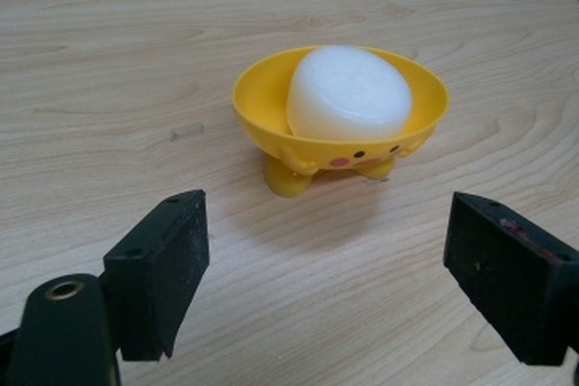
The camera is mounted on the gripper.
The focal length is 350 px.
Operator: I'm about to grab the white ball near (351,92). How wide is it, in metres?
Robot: About 0.062 m across.
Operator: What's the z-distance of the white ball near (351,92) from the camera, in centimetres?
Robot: 17.3 cm.
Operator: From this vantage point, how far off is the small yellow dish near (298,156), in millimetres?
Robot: 171 mm, roughly.
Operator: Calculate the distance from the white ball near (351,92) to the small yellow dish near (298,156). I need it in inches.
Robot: Roughly 1.6 in.
